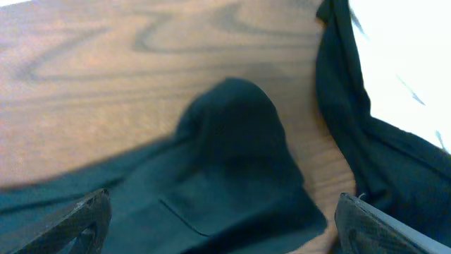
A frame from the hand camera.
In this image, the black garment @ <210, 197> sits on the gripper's left.
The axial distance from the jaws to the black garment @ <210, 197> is 78mm.
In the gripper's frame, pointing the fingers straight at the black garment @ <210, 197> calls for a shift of 11mm to the left and 64mm down.
